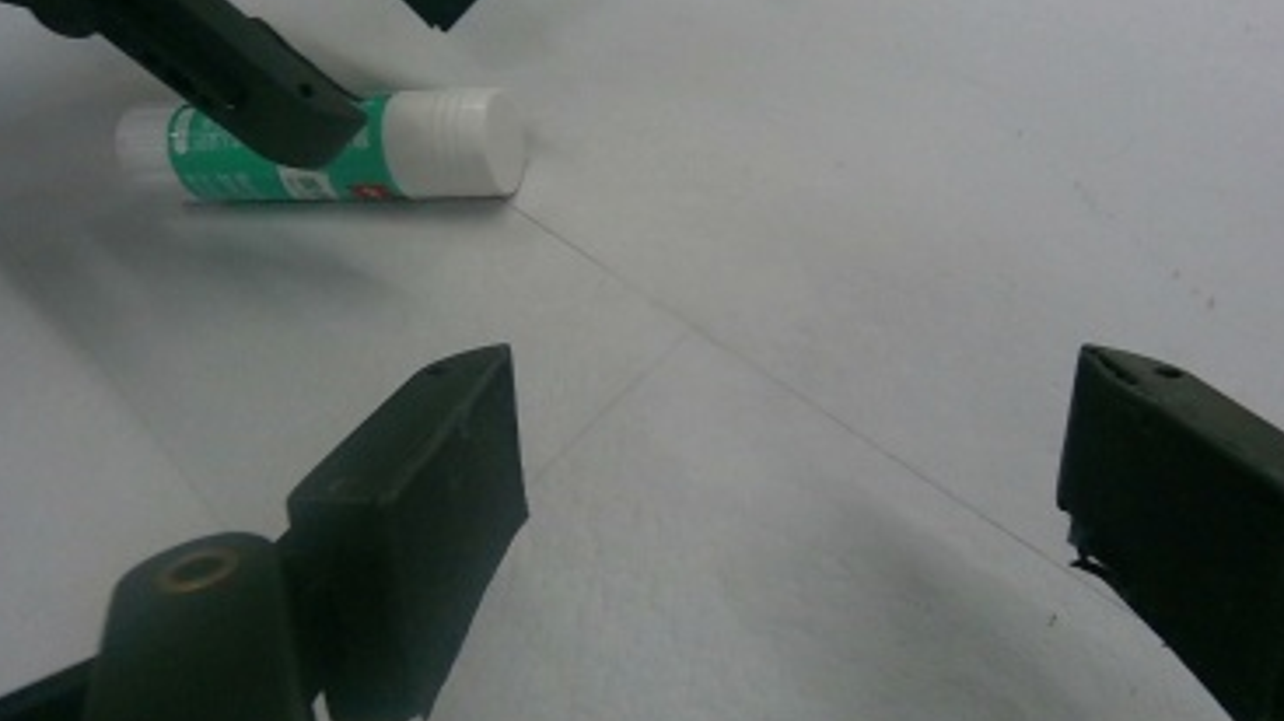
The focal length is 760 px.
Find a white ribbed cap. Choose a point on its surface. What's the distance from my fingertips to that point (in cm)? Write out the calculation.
Where the fingertips would meet: at (783, 393), depth ≈ 11.2 cm
White ribbed cap: at (453, 131), depth ≈ 17.8 cm
Ahead = object depth - fingertip depth = 17.8 - 11.2 = 6.6 cm
Right of the fingertips ≈ -7.2 cm
Down from the fingertips ≈ -5.8 cm
Total distance = √(ahead² + right² + down²) = √(6.6² + (-7.2)² + (-5.8)²) = 11.4 cm
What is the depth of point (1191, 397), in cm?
8.0
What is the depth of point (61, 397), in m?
0.170
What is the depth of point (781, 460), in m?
0.148
